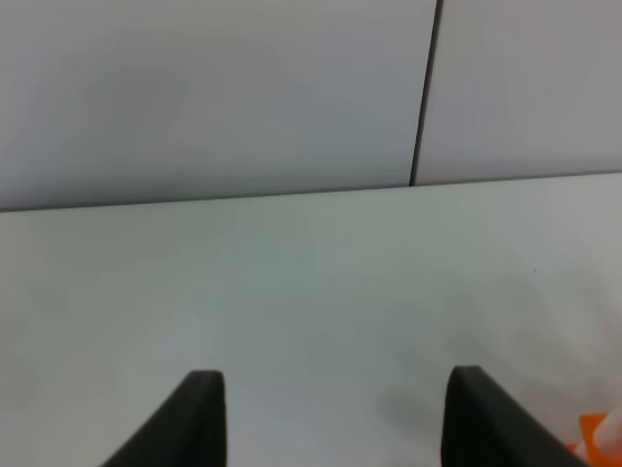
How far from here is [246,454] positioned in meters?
0.356

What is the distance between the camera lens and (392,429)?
1.193ft

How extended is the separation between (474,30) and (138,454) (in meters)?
0.338

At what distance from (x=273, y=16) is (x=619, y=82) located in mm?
208

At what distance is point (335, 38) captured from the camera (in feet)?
1.262

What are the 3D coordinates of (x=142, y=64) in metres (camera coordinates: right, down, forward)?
(-0.096, -0.096, 0.393)

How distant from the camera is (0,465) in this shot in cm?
35.3

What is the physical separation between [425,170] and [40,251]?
25.5cm

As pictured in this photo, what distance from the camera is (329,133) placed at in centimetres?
43.7

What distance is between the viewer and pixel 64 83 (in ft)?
1.314

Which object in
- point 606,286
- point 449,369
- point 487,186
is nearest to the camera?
point 449,369

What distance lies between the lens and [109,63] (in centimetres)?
39.2

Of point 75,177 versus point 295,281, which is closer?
point 295,281

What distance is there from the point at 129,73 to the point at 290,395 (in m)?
0.205

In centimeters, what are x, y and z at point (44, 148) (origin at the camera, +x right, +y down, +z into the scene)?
(-17.0, -5.4, 44.0)

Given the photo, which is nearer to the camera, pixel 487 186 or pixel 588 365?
pixel 588 365

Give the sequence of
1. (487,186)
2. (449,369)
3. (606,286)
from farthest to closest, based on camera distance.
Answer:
1. (487,186)
2. (606,286)
3. (449,369)

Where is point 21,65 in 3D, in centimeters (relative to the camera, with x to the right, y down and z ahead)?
(-16.3, -9.4, 39.0)

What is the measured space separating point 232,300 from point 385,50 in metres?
0.171

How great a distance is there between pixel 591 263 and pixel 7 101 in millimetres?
366

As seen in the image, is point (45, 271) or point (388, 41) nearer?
point (388, 41)

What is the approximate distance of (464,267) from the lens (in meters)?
0.421

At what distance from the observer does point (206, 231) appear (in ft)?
1.435
